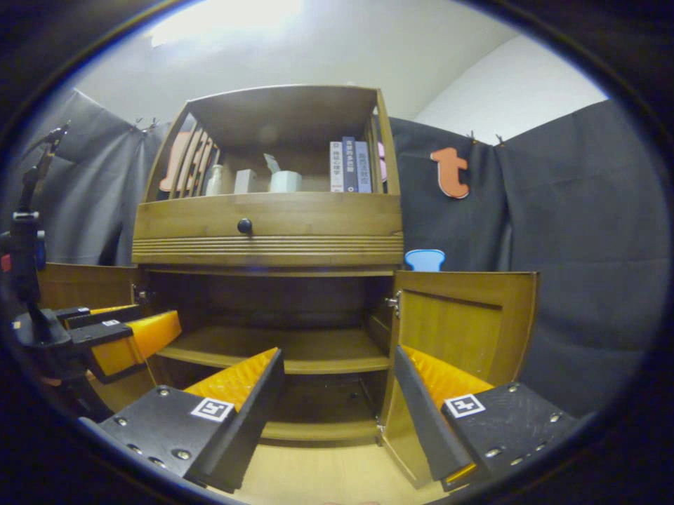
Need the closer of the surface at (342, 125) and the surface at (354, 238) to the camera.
surface at (354, 238)
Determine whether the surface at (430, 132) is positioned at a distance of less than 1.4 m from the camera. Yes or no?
yes
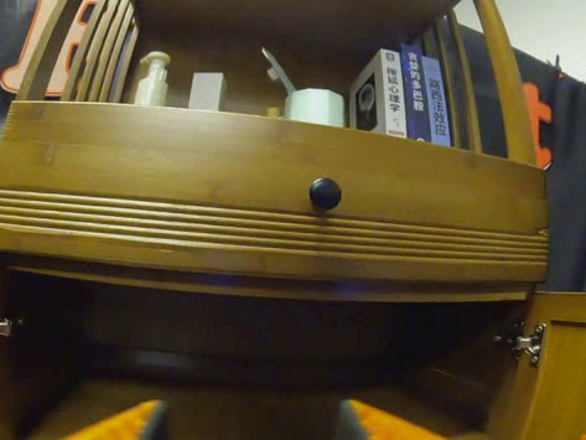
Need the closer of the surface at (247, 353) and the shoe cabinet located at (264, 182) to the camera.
shoe cabinet located at (264, 182)
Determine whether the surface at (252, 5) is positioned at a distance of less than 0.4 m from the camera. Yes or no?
no
